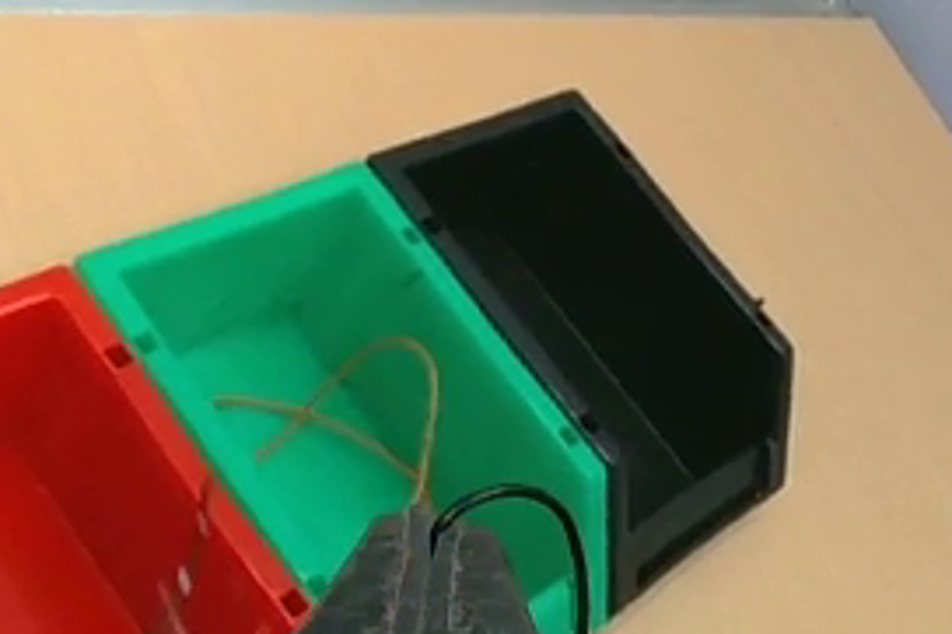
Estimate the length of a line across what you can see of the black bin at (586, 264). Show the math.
Physical span ≈ 18.1 cm
Edges: (502, 113), (727, 521)
Apparent span = sqrt((727 - 502)^2 + (521 - 113)^2) = 466 px
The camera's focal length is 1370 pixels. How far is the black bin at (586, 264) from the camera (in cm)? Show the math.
Depth = focal length * physical span / apparent span = 1370 * 18.1 / 466 = 53.2 cm
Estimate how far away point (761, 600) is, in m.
0.566
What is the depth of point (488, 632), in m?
0.108
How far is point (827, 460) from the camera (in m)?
0.629
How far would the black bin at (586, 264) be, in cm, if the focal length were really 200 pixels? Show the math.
Depth = focal length * physical span / apparent span = 200 * 18.1 / 466 = 7.8 cm
